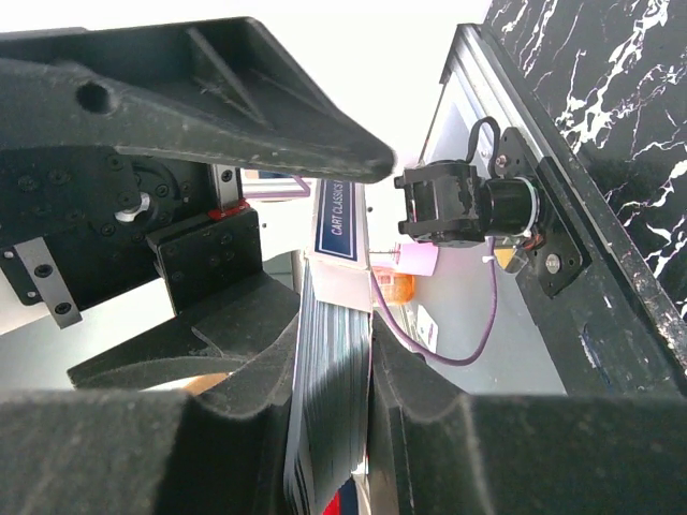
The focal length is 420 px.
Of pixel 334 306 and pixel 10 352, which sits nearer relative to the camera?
pixel 334 306

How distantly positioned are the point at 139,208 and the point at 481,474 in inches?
6.86

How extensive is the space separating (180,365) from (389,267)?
0.615 metres

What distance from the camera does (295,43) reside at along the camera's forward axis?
0.597 meters

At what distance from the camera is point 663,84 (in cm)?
30.1

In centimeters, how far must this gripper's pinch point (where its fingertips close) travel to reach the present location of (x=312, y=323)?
5.2

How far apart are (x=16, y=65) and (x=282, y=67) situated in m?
0.072

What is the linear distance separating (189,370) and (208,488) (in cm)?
15.5

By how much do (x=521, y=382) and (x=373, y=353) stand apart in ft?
1.537

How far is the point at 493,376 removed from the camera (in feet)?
1.877

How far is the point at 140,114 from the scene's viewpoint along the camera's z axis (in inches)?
4.38

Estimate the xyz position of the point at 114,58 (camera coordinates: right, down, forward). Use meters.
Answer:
(-0.067, -0.059, 0.121)

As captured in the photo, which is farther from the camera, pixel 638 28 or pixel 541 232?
pixel 541 232

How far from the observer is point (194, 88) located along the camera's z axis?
0.131m

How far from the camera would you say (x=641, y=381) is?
337 mm

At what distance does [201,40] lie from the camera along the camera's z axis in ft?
0.432

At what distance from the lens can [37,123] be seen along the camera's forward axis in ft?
0.350

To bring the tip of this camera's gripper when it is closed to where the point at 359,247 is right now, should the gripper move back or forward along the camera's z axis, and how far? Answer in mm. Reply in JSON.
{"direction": "back", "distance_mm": 31}

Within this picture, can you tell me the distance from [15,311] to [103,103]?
102 millimetres

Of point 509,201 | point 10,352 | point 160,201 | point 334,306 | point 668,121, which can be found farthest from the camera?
point 10,352

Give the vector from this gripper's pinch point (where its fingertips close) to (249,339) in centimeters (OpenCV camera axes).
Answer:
(-4.0, 1.4, 3.4)

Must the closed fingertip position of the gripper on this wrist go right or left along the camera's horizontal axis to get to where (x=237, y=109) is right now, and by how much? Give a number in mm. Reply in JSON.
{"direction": "left", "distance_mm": 30}

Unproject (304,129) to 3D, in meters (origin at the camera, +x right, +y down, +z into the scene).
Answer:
(-0.011, -0.038, 0.120)

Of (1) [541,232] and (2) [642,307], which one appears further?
(1) [541,232]

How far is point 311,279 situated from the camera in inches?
4.26

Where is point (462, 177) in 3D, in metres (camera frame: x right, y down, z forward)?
(0.115, -0.082, 0.409)

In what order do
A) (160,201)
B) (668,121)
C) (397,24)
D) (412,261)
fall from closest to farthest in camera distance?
(160,201), (668,121), (397,24), (412,261)
